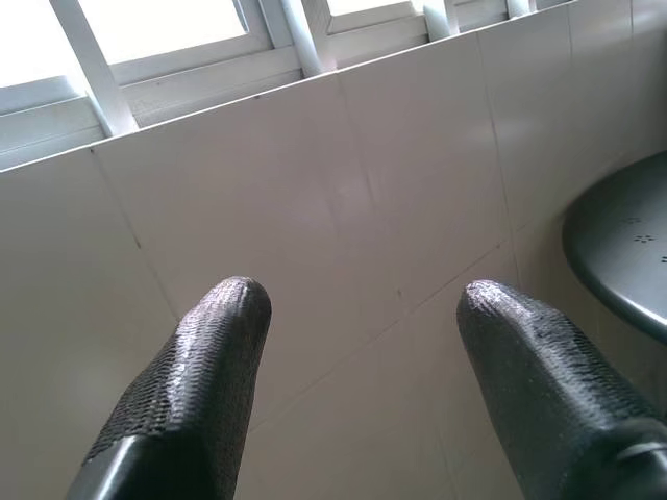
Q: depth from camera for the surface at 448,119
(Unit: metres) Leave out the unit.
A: 0.435
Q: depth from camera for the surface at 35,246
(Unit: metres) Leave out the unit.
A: 0.246
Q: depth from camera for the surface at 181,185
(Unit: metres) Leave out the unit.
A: 0.289
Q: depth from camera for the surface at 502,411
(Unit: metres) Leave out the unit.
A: 0.080
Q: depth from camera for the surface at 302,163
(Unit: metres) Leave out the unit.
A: 0.341
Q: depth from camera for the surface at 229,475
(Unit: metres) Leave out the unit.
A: 0.068
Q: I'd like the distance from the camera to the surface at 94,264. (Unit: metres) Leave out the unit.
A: 0.265
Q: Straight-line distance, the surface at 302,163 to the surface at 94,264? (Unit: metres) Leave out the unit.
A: 0.165
